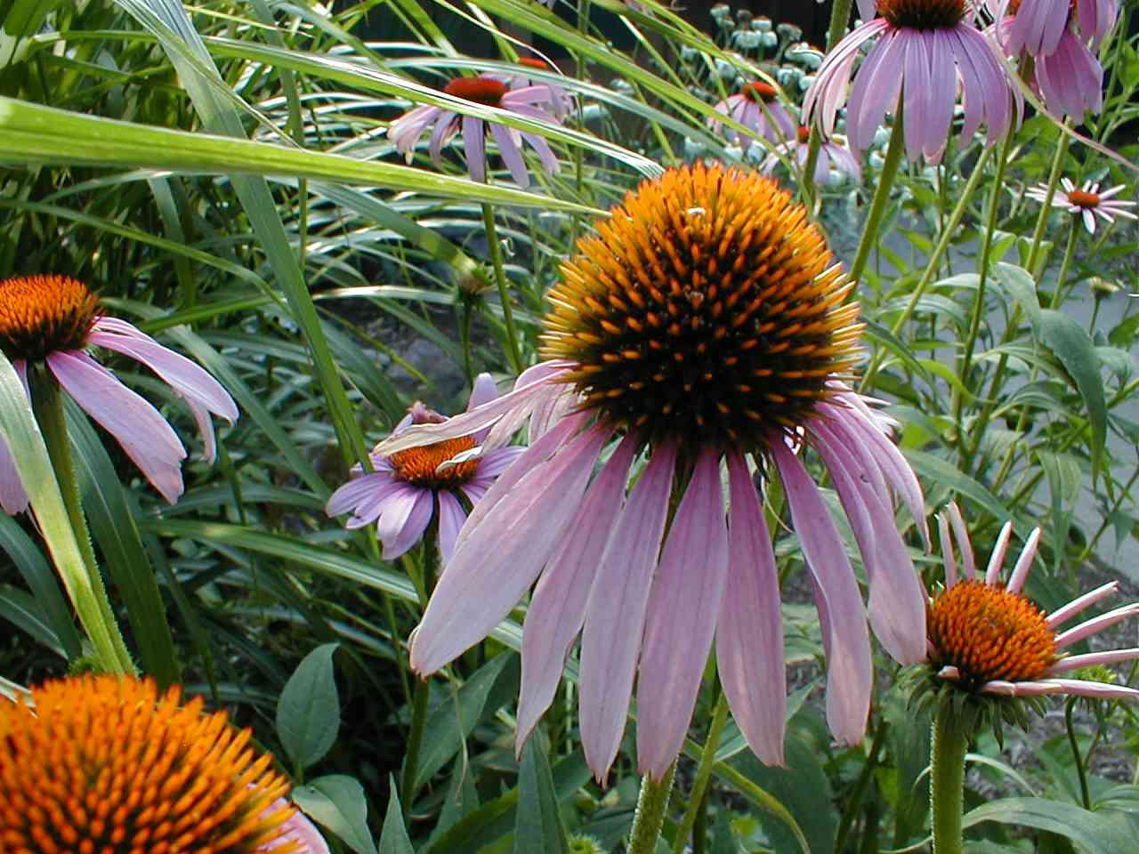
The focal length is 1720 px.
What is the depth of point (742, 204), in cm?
24.6
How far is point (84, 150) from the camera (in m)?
0.160
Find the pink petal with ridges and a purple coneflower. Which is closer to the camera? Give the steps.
Pink petal with ridges: pixel (619, 613), depth ≈ 21.1 cm
Purple coneflower: pixel (666, 419), depth ≈ 23.2 cm
Comparison: 21.1 < 23.2
Closer: pink petal with ridges
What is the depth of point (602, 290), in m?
0.245
